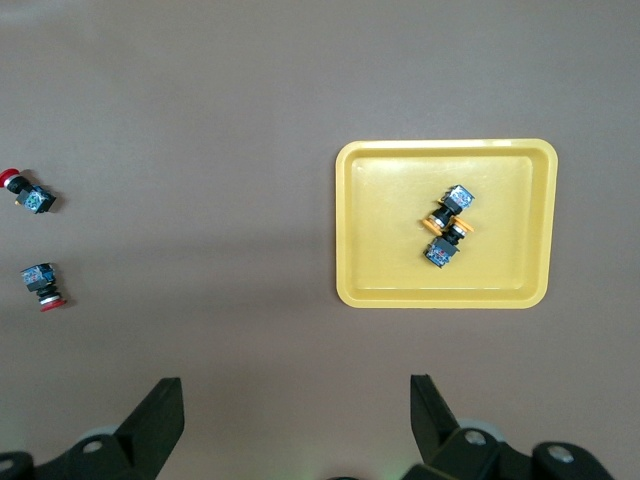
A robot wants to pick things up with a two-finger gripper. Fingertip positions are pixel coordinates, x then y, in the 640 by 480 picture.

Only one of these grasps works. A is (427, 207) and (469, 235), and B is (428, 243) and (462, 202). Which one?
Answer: A

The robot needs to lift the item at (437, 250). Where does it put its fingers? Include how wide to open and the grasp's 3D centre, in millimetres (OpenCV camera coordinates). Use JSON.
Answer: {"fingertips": [[424, 209], [466, 239]], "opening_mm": 84, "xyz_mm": [197, -27, 619]}

